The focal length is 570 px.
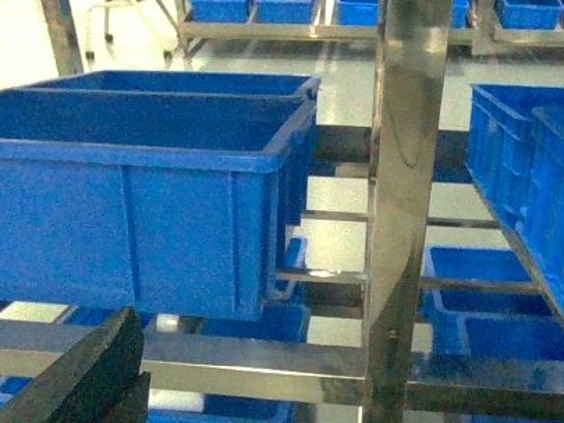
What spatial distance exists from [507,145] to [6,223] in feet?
2.090

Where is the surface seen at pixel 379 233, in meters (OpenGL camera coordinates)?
(0.071, -0.016, -0.406)

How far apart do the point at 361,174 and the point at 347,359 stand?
0.707m

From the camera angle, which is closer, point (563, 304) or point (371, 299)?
point (371, 299)

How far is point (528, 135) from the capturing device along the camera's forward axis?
712 mm

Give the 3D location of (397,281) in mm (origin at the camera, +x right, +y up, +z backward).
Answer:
(89, -54, -427)

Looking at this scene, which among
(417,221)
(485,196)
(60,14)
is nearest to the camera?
(417,221)

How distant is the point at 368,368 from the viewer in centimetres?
48.0

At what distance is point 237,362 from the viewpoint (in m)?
0.517

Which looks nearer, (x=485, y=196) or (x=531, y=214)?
(x=531, y=214)

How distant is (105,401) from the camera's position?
0.086m

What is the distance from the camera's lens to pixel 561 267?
0.582m

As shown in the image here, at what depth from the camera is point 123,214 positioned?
528 millimetres

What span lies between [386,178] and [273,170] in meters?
0.129

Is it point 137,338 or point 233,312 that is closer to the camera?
point 137,338

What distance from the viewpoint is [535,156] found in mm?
666

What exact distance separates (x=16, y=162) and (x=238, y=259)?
0.219 metres

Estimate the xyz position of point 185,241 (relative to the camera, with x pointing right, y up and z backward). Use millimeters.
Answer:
(-88, -28, -531)

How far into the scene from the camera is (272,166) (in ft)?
1.586

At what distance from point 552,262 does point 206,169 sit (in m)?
0.396

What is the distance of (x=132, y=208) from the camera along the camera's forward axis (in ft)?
1.727

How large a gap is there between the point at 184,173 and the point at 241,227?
0.070 metres

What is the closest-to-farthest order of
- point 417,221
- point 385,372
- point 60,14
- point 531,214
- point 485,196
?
point 417,221 < point 385,372 < point 531,214 < point 485,196 < point 60,14
